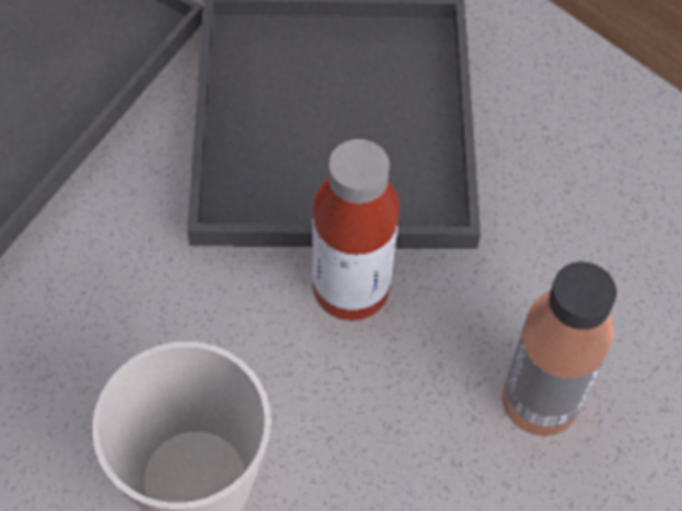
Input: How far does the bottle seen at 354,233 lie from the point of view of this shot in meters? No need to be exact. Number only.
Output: 0.65
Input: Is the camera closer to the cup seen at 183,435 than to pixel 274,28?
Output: yes
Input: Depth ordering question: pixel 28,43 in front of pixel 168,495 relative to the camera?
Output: no
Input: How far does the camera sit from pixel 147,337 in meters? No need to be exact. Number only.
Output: 0.73
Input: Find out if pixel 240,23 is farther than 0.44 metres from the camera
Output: yes
